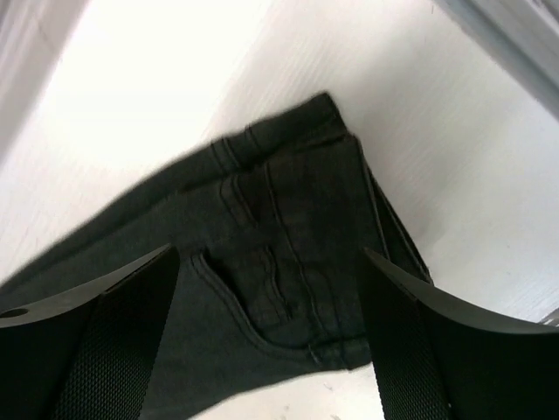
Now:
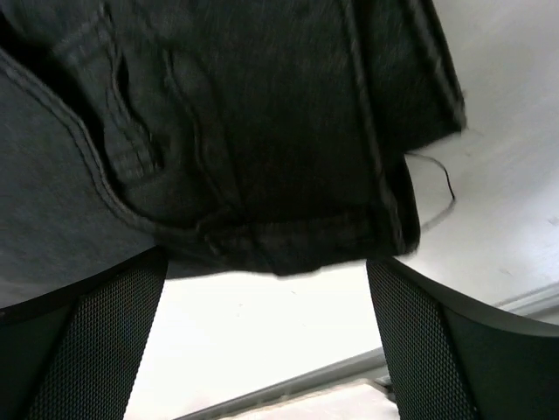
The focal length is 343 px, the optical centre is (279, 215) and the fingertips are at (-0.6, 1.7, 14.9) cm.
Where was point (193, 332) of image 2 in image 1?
out of view
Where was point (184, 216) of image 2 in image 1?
[302, 342]
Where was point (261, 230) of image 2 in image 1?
[347, 344]
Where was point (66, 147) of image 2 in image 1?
[221, 311]
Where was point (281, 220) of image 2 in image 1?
[359, 337]
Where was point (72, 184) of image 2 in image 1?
[222, 332]
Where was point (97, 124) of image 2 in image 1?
[241, 297]
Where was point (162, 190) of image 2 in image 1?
[288, 329]
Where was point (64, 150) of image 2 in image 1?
[218, 313]
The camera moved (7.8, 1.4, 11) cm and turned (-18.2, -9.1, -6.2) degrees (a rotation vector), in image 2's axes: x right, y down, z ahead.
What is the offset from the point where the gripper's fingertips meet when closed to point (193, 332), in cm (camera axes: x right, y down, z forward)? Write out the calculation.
In image 1: out of view, so can't triangulate
Depth ≈ 30.8 cm
Right of the camera = (x − centre x) × depth / focal length = (193 − 279) × 30.8 / 343 = -7.7 cm
Down from the camera = (y − centre y) × depth / focal length = (332 − 215) × 30.8 / 343 = 10.5 cm
Offset = (right, down, depth) − fingertips = (-7.7, 10.5, 30.8) − (-0.6, 1.7, 14.9) = (-7.1, 8.8, 15.9) cm
Between the fingers? no
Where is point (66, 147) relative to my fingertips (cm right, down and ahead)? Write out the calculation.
In image 1: (221, 311)
Lens distortion: small
Corrected for the turn = (221, 311) rotated by (18.2, 9.1, 6.2) degrees = (274, 196)
Shift in x = 274 − 66 = 208 px
Pixels from centre = 274 − 279 = -5 px
Depth = (focal length × move right − pixels from centre × move ahead) / shift = (343 × 7.8 − (-5) × 11) / 208 = (2675.4 − (-55)) / 208 = 2730.4 / 208 = 13.1 cm
Right of the camera = (x − centre x) × depth / focal length = (66 − 279) × 13.1 / 343 = -8.1 cm
Down from the camera = (y − centre y) × depth / focal length = (147 − 215) × 13.1 / 343 = -2.6 cm
Offset = (right, down, depth) − fingertips = (-8.1, -2.6, 13.1) − (-0.6, 1.7, 14.9) = (-7.5, -4.3, -1.8) cm
Between the fingers? no
